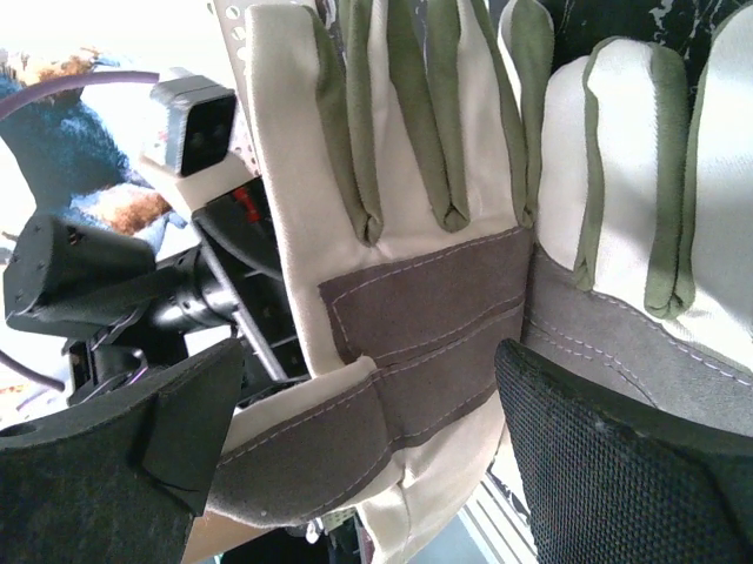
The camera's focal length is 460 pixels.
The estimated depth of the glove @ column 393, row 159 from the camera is 16 cm.
